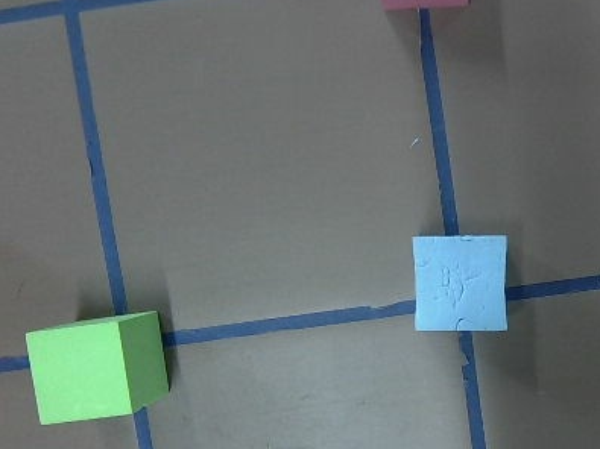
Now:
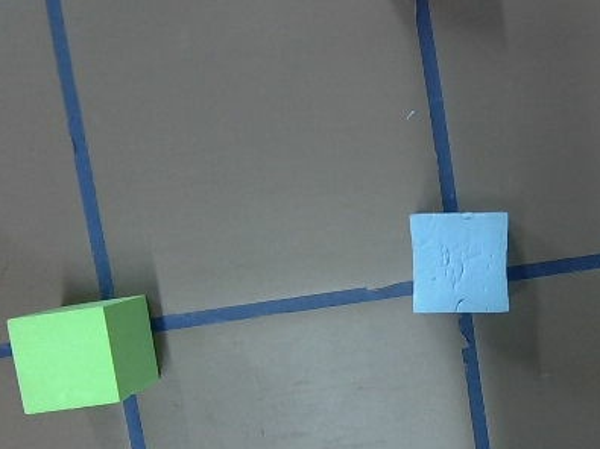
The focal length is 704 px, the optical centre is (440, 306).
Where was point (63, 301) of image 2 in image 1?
[77, 315]
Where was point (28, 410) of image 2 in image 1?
[43, 421]
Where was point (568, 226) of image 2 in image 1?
[565, 249]
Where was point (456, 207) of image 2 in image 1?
[457, 230]
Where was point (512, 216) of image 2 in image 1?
[511, 239]
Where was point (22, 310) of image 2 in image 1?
[39, 324]
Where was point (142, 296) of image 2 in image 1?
[154, 312]
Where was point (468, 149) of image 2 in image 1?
[469, 174]
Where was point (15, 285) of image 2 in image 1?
[33, 301]
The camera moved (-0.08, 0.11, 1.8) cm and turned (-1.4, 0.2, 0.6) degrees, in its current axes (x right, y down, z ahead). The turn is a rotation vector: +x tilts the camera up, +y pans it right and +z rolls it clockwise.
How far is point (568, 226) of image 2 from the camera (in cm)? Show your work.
Same point in image 1: (565, 249)
Lens distortion: small
Corrected for the turn = (565, 249) rotated by (1.4, -0.2, -0.6) degrees = (562, 230)
Disparity in x = 562 − 568 = -6 px, too small to triangulate
Estimated depth ≈ 47.2 cm
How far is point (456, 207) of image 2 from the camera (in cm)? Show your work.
Same point in image 1: (457, 230)
Lens distortion: small
Corrected for the turn = (457, 230) rotated by (1.4, -0.2, -0.6) degrees = (454, 212)
Disparity in y = 212 − 207 = 5 px, too small to triangulate
Estimated depth ≈ 47.2 cm
